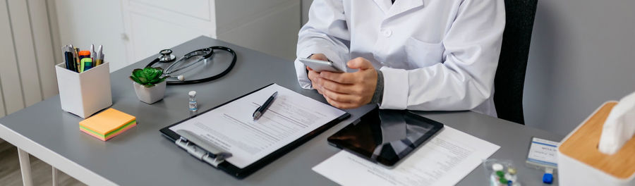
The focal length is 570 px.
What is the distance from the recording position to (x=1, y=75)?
2.31m

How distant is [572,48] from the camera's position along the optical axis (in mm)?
1808

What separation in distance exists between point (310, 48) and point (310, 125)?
0.96ft

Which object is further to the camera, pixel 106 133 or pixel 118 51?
pixel 118 51

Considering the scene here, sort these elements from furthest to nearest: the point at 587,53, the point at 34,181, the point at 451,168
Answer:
the point at 34,181
the point at 587,53
the point at 451,168

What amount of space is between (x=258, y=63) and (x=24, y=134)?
1.80ft

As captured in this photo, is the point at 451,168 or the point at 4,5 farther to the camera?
the point at 4,5

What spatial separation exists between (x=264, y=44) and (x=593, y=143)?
160 cm

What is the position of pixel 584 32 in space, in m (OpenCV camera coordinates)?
(0.82, -0.19, 1.76)

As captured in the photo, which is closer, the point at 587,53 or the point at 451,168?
the point at 451,168

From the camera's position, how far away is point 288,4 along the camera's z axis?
233 cm

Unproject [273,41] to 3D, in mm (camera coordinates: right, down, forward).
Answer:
(-178, -207, 2309)

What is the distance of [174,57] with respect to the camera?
139 centimetres

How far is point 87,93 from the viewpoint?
110cm

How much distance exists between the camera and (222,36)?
6.65 feet

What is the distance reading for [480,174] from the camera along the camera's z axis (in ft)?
3.11

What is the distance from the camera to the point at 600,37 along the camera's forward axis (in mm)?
1744

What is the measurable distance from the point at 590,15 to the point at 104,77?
140 centimetres

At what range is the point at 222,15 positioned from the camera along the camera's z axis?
1998mm

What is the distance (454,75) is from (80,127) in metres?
0.75

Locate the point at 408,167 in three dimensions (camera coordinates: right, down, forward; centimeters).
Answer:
(15, 12, 96)

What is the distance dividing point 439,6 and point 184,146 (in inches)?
26.1

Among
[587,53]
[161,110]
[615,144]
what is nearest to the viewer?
[615,144]
